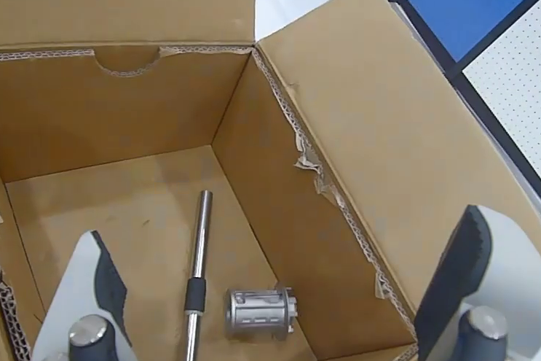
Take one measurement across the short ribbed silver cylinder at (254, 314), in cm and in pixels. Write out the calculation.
Physical size ≈ 6.9 cm
Edges: (225, 314), (297, 314)
Apparent size = 297 − 225 = 72 px
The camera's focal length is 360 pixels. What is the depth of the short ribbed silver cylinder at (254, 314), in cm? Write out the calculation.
Depth = focal length × physical size ÷ apparent size = 360 × 6.9 ÷ 72 = 34.5 cm
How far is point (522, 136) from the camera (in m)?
1.899
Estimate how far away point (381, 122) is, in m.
0.288
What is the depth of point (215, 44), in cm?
29.5
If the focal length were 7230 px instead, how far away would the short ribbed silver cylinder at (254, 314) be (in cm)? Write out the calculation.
Depth = focal length × physical size ÷ apparent size = 7230 × 6.9 ÷ 72 = 692.9 cm
